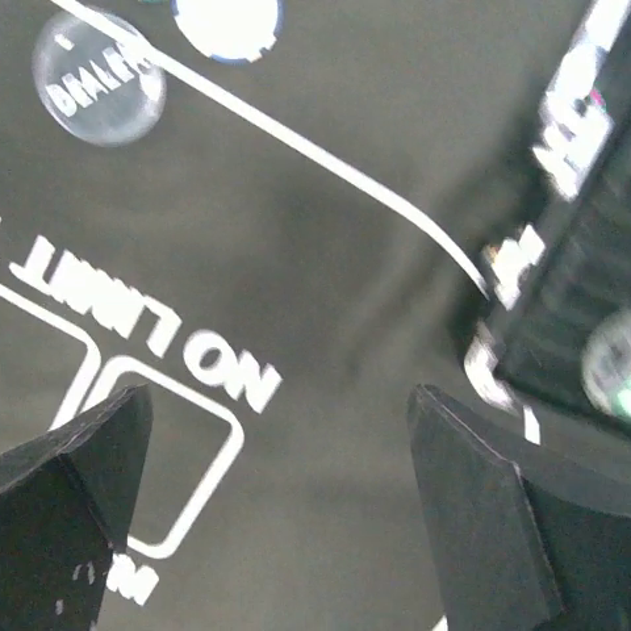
**Relative to the gripper, how far over to the left or right is the white chip seen at (229,40)?**
Left by 1.9 cm

**gripper pushed 10 cm where it points... still short of the white chip seen at (229,40)?**
Yes

